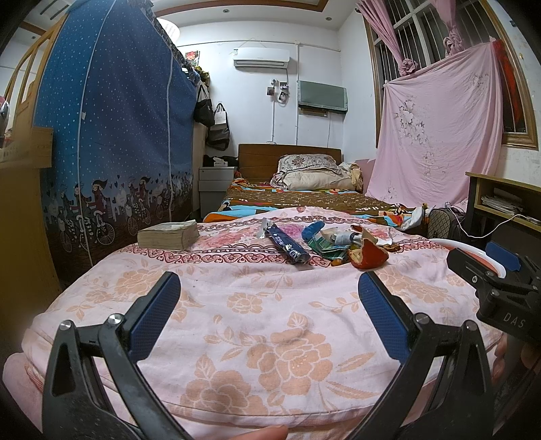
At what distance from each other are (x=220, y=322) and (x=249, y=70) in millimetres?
3133

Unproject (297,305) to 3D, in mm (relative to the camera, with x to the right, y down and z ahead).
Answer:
(27, 84, 191)

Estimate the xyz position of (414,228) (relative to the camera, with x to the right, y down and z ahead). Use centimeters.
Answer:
(73.2, 4.7, 87.6)

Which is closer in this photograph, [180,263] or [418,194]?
[180,263]

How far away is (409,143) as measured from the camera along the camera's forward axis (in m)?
1.389

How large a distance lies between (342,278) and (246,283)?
4.35 inches

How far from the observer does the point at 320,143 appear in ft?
8.938

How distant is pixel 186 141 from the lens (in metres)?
1.578

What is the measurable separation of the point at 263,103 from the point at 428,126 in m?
2.107

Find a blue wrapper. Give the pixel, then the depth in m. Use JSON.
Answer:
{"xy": [287, 245], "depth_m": 0.272}

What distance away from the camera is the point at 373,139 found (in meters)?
1.958

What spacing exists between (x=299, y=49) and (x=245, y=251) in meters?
3.331

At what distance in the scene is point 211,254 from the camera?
30.0 centimetres

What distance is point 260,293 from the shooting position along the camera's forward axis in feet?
0.700

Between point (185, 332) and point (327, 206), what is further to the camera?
point (327, 206)

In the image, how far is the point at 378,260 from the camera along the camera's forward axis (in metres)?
0.227

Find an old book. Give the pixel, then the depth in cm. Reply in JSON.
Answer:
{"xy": [169, 235], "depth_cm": 31.8}

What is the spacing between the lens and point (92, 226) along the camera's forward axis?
22.38 inches

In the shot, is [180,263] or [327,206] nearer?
[180,263]
